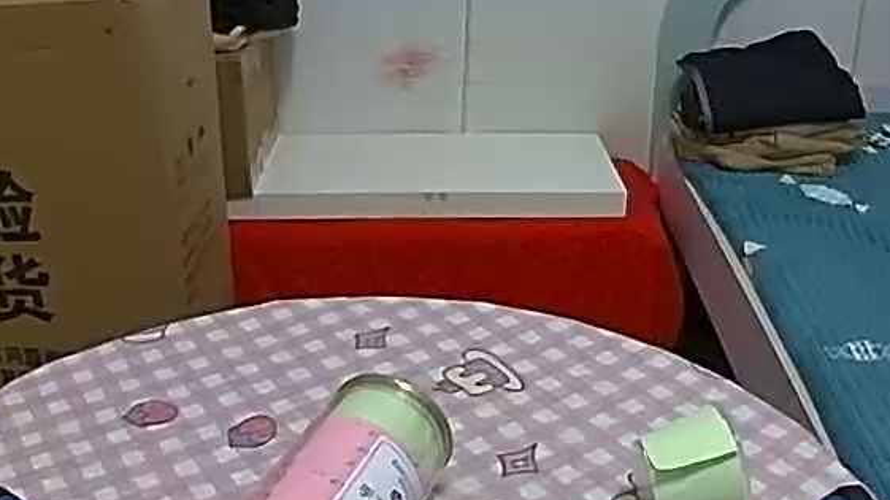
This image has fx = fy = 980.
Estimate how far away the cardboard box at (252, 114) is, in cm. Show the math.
Real size: about 27.7 cm
Edges: (252, 34), (252, 194)
Size in the image = 194 - 34 = 160 px
Depth = focal length * real size / size in the image = 980 * 27.7 / 160 = 169.7 cm
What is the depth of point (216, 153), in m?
1.493
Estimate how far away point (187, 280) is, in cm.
132.0
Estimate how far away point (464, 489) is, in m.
0.513
